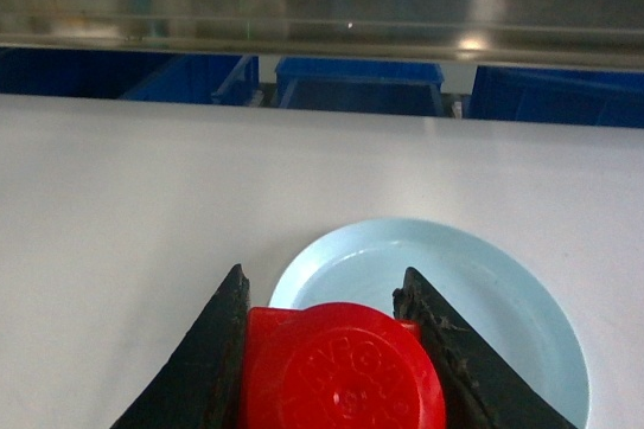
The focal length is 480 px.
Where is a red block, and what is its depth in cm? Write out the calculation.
Pixel: (340, 384)
Edge pixels: (246, 375), (437, 375)
Apparent size = 437 - 246 = 191 px
Real size ≈ 2.9 cm
Distance = focal length × real size / apparent size = 480 × 2.9 / 191 = 7.3 cm
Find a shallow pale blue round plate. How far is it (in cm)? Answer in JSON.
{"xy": [509, 293], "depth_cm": 31.1}
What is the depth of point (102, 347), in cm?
30.6
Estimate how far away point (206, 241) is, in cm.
37.0
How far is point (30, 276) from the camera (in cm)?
35.2
